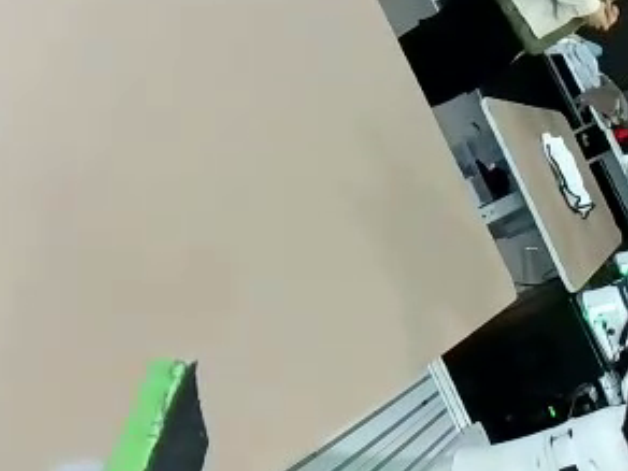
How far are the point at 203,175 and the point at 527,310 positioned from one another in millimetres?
1710

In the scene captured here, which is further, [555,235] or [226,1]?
[555,235]

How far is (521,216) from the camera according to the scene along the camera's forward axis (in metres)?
2.20

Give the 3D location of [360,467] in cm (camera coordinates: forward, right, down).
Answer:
(92.4, 5.1, 28.4)

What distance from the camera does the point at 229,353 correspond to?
0.60 m

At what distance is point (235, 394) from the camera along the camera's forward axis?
58.8 centimetres

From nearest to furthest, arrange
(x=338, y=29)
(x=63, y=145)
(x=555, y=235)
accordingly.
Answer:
(x=63, y=145), (x=338, y=29), (x=555, y=235)

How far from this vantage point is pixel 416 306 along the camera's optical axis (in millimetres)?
906

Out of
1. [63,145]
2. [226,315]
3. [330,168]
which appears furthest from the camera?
[330,168]

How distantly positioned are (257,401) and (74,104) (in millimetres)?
266

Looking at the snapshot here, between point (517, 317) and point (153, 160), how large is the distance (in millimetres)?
1783

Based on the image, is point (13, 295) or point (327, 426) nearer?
point (13, 295)

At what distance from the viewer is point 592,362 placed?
1.99 meters

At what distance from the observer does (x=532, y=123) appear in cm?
244.3

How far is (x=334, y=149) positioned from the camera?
0.90 metres

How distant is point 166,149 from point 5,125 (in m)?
0.17

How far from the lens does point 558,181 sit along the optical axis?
2.40 metres

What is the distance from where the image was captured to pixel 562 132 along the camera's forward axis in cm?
287.3

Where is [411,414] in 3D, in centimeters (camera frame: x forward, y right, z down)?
(108.5, 13.4, 25.5)

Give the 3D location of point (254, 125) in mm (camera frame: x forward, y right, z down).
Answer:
(777, -60, -109)

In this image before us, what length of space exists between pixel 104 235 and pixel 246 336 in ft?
0.49

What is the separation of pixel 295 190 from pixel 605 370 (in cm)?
149.9

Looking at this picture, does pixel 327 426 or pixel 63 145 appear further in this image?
pixel 327 426
